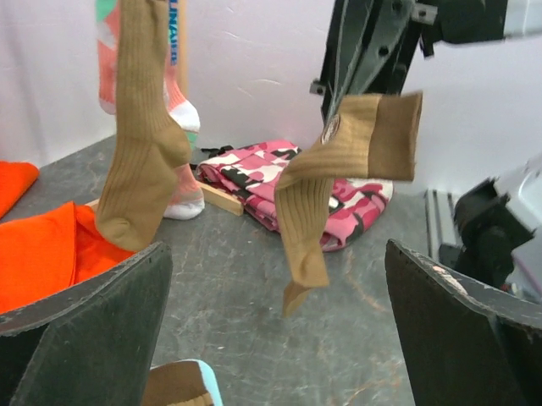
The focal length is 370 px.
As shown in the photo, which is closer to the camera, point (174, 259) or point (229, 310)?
point (229, 310)

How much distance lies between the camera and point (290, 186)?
0.269 meters

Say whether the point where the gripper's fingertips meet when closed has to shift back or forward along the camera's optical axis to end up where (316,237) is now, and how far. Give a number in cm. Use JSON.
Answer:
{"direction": "forward", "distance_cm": 15.0}

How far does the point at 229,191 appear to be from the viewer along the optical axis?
62.4 cm

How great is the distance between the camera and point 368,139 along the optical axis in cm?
23.5

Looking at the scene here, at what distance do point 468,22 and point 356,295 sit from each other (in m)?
0.328

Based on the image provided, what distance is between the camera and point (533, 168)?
39.7 cm

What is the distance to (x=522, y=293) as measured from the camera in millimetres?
498

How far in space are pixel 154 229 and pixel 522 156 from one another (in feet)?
2.187

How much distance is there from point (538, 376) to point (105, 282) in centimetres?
9.9

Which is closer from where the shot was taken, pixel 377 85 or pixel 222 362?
pixel 377 85

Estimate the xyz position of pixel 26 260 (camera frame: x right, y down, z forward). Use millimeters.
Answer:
(-281, 67, 426)

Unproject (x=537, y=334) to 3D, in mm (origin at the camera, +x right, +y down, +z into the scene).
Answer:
(45, 22, 60)

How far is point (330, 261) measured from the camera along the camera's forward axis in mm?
528

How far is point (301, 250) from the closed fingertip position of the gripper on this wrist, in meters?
0.145

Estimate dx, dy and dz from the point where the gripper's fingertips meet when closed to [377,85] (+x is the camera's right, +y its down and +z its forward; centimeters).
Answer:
(8.0, -11.0, 13.2)

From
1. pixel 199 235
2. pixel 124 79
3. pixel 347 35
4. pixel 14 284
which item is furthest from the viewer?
pixel 199 235

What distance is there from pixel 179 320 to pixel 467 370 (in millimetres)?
375

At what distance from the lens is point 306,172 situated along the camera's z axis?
0.247 metres

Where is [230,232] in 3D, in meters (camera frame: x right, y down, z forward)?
(-0.062, 0.045, 0.568)

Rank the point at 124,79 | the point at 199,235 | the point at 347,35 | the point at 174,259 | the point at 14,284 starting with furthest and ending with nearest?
the point at 199,235 → the point at 174,259 → the point at 14,284 → the point at 124,79 → the point at 347,35

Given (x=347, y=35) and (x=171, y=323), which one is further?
(x=171, y=323)

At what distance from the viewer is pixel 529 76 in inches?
24.10

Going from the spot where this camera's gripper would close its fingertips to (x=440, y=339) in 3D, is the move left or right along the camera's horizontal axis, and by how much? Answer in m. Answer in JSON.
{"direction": "right", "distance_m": 0.042}

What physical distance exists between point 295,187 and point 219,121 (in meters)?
0.604

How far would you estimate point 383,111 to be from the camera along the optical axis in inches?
9.45

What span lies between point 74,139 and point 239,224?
449 millimetres
